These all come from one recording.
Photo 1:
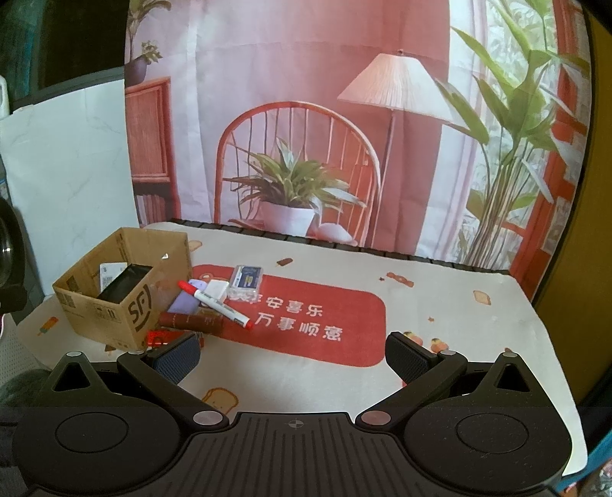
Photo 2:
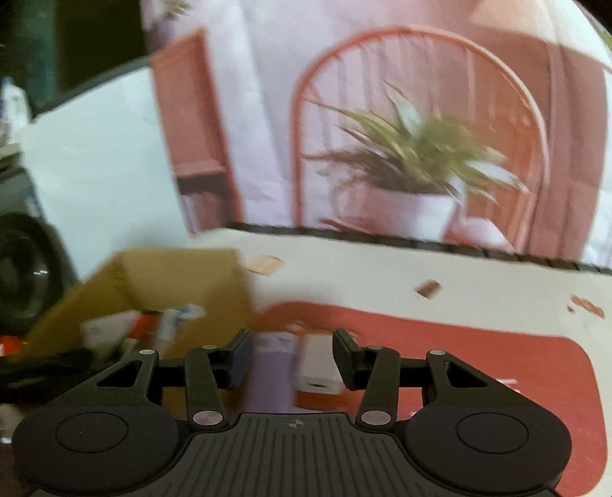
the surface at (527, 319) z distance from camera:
0.238 metres.
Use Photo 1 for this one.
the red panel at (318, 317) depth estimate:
0.457 metres.
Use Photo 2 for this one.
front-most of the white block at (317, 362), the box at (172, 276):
The white block.
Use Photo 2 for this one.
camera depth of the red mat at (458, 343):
0.238 metres.
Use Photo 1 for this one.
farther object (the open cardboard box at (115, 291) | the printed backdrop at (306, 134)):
The printed backdrop.
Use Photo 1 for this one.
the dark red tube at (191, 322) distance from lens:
0.404 metres.
